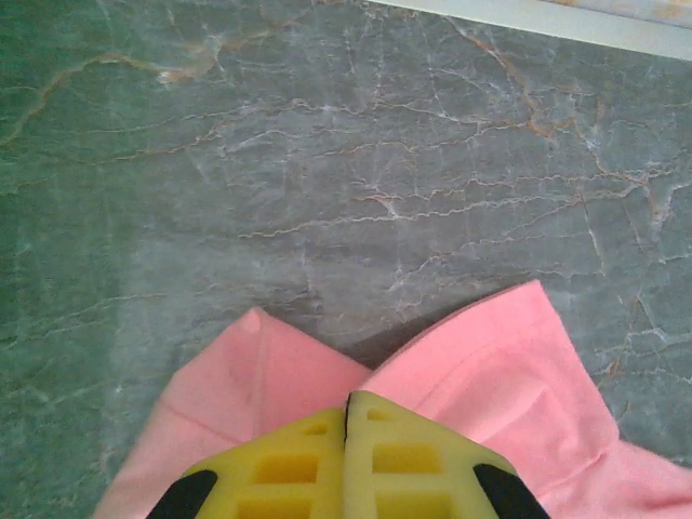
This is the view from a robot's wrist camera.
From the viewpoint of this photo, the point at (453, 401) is 7 inches away.
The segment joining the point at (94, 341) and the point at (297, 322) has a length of 3 inches.
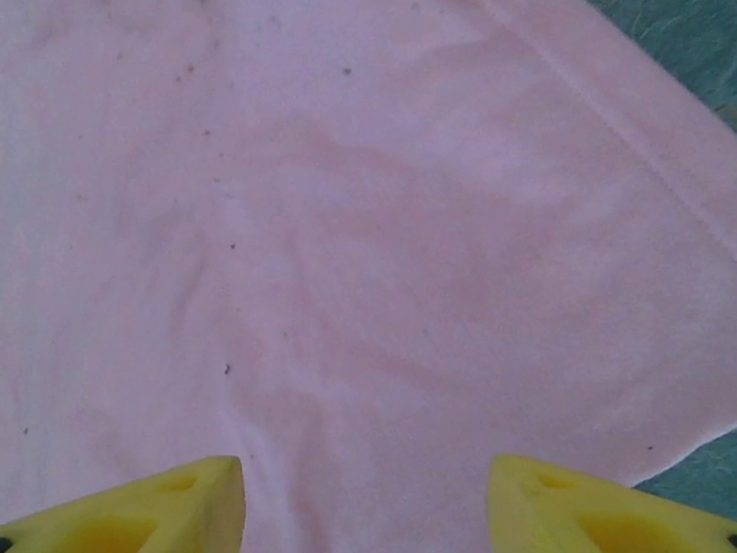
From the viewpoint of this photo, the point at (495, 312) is 7 inches away.
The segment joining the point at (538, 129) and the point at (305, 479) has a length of 6 inches.
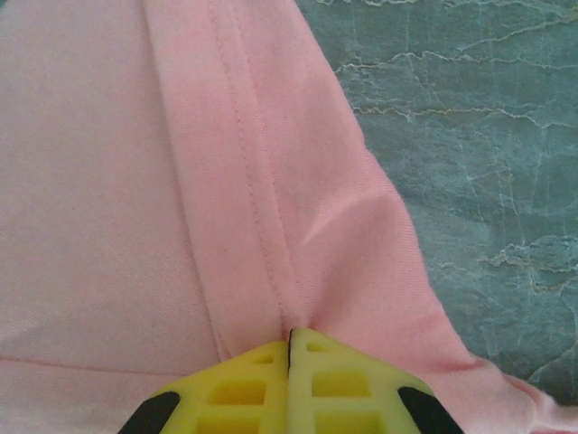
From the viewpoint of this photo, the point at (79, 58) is 4 inches away.
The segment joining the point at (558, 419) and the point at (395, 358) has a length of 2 inches.
